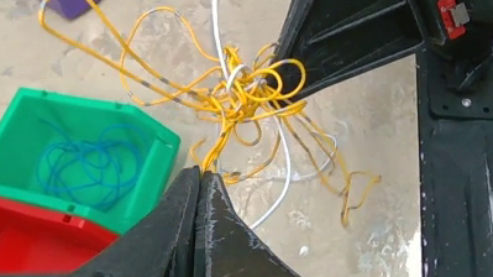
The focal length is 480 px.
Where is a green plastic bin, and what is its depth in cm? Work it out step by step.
Pixel: (5, 171)
Edges: (57, 210), (90, 101)
Span in pixels = √((90 − 57)² + (210 − 101)²) = 114 px
Physical span ≈ 11.6 cm
Distance = focal length × physical span / span in pixels = 480 × 11.6 / 114 = 48.8 cm
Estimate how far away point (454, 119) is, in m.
0.506
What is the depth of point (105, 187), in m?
0.527
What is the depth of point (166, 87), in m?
0.592
